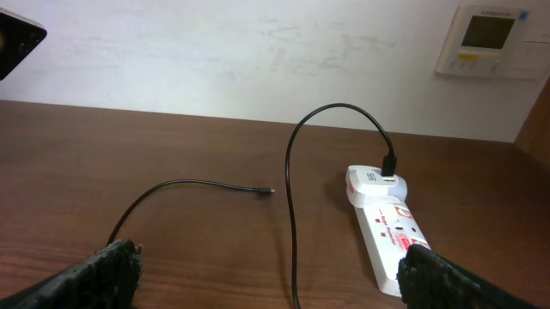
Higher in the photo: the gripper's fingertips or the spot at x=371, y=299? the gripper's fingertips
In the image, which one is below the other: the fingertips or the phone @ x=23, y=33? the fingertips
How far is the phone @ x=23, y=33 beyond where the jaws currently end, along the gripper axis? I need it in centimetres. 17.2 cm
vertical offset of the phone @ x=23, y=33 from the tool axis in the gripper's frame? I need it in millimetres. 67 mm up
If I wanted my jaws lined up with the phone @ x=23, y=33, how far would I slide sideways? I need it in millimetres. 204 mm left
